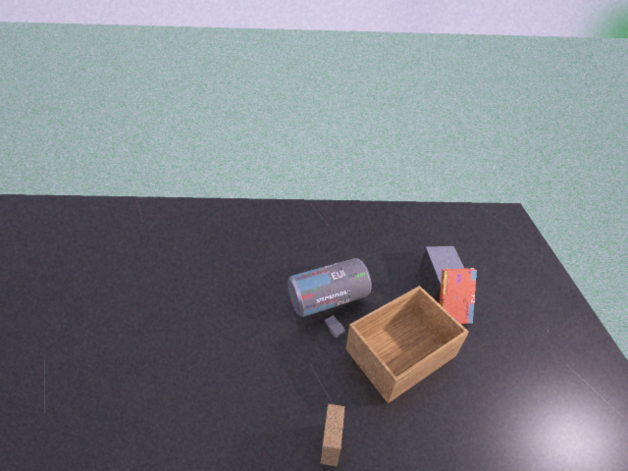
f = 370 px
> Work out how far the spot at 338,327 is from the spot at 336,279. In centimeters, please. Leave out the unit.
7
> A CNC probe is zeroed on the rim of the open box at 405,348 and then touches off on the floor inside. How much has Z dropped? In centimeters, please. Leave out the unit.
6
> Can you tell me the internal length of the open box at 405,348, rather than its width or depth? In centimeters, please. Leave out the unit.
13
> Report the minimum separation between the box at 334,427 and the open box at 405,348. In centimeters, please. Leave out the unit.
7
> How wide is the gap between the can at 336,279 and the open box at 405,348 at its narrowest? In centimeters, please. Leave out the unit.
5
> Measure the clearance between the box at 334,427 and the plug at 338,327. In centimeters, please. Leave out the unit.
13
